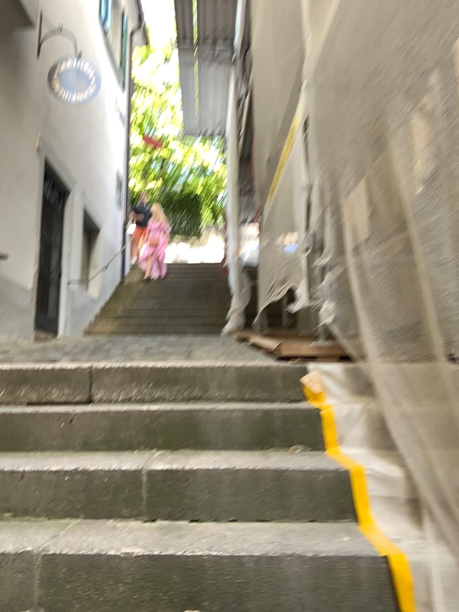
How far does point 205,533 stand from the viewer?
4.69ft

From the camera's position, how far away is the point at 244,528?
1474 millimetres

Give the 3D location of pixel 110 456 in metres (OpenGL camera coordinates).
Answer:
(-0.42, -0.52, -1.76)

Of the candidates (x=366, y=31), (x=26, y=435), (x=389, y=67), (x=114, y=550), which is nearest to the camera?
(x=114, y=550)

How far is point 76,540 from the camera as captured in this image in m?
1.41

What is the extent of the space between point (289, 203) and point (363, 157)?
5.92 feet

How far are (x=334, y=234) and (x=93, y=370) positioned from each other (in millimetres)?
1224

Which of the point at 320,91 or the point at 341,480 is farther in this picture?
the point at 320,91

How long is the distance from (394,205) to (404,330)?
0.40 metres

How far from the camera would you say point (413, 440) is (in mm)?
1527

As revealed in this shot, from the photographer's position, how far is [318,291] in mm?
2598

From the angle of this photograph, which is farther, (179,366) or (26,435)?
(179,366)

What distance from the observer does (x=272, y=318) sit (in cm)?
446

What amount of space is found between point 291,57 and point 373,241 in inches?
99.0

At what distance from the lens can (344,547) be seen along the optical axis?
4.48 ft

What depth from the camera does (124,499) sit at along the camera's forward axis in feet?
5.44

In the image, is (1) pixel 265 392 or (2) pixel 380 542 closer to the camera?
(2) pixel 380 542

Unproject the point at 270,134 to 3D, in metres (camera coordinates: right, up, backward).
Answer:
(0.34, 1.46, -4.37)

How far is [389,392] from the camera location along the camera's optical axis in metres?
1.65

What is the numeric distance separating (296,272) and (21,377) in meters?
1.77

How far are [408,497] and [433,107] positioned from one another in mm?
1149

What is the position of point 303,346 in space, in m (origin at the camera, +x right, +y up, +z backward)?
(0.36, -0.21, -2.52)

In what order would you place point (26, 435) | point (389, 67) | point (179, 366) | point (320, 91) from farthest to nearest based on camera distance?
point (320, 91), point (179, 366), point (26, 435), point (389, 67)
